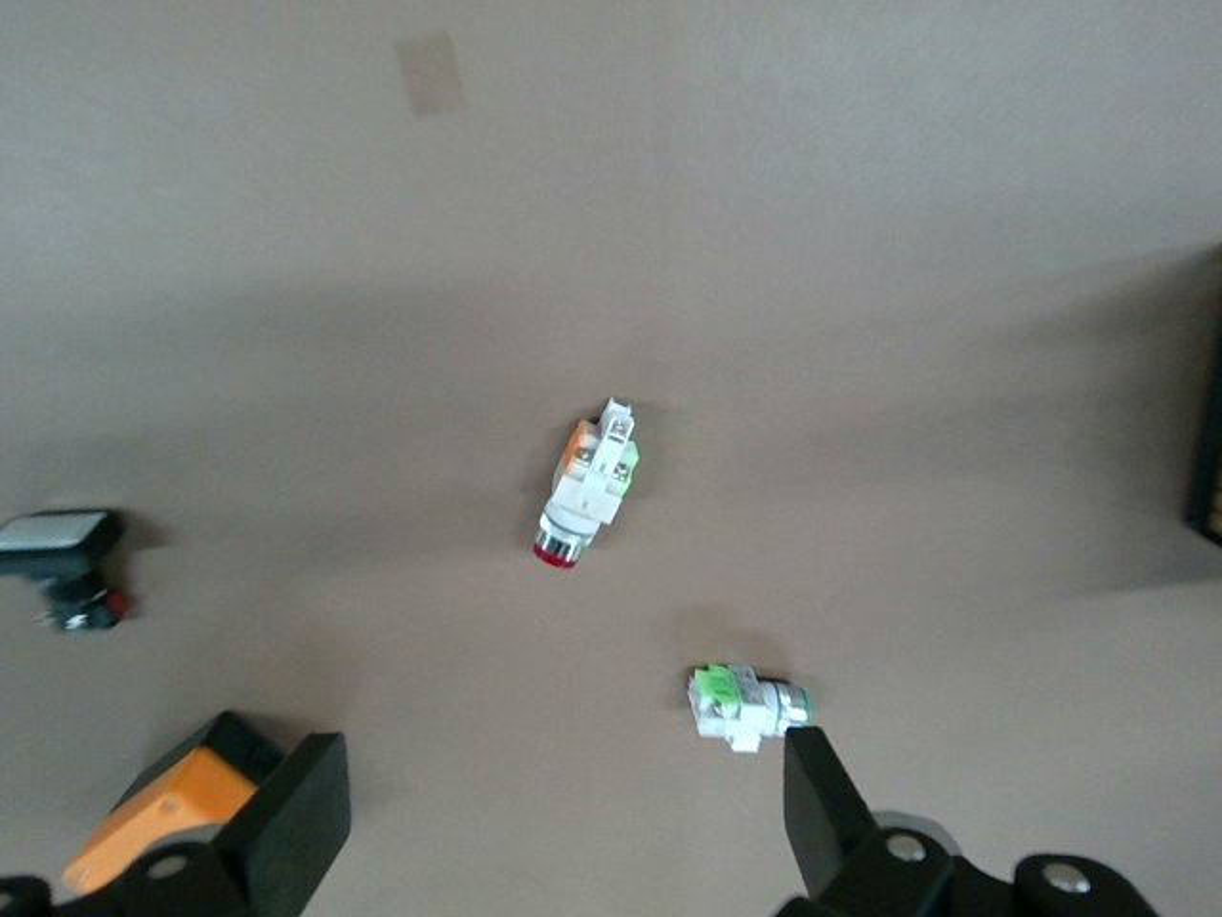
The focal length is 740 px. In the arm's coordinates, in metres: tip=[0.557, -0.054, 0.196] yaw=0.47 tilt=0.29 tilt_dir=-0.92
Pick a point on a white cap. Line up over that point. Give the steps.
White cap: pixel (60, 545)
Spot straight below the gripper: (570, 456)
Offset right in the picture ≈ -0.234 m
Offset up in the picture ≈ -0.034 m
Picture right, in the arm's axes = (cos(yaw), sin(yaw)) = (cos(0.47), sin(0.47)) = (0.892, 0.453)
Picture up, in the arm's axes = (-sin(yaw), cos(yaw)) = (-0.453, 0.892)
Move = offset right * picture right + offset up * picture up = -0.234 * (0.892, 0.453) + (-0.034) * (-0.453, 0.892) = (-0.193, -0.136) m
New position = tip + move = (0.557, -0.054) + (-0.193, -0.136) = (0.364, -0.190) m
Distance to move = sqrt((-0.193)^2 + (-0.136)^2) = 0.236 m
Lined up to begin with (within 0.02 m)? 0.236 >= 0.02, so no
